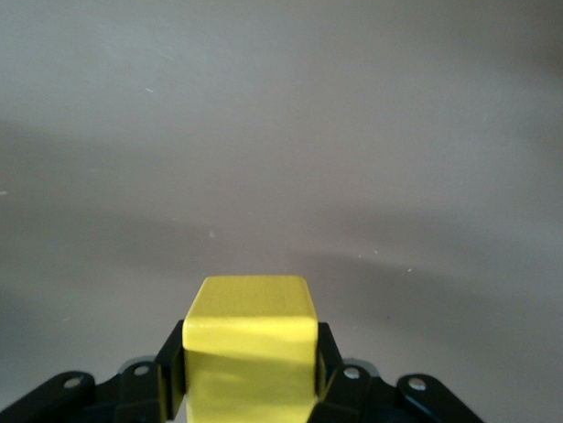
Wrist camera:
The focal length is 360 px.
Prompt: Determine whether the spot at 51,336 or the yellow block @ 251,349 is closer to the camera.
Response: The closer one is the yellow block @ 251,349.

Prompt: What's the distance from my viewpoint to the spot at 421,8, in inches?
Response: It's 11.1 inches away.

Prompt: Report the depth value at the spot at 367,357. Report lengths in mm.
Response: Approximately 356 millimeters.

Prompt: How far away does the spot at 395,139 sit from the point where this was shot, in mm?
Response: About 306 millimeters from the camera.

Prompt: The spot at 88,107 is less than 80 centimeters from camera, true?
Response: Yep

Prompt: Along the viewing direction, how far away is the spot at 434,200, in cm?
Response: The depth is 31.5 centimeters.

